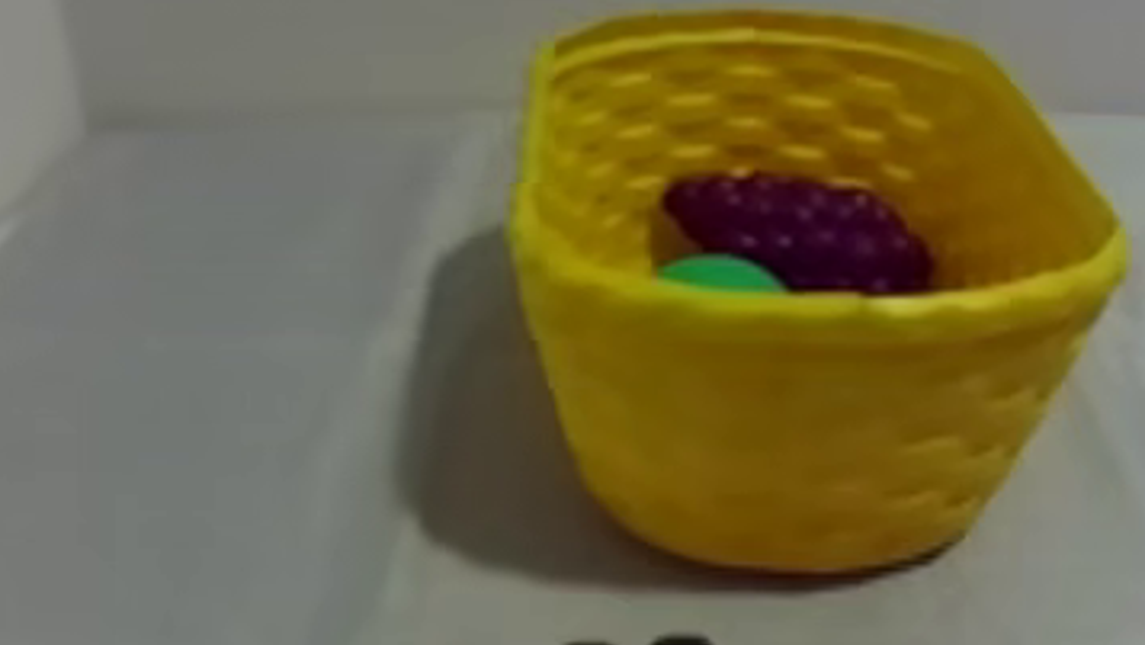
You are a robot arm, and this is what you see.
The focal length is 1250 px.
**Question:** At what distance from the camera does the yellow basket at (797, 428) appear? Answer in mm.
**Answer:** 343 mm.

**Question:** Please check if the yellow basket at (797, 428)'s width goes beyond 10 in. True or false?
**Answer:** False.

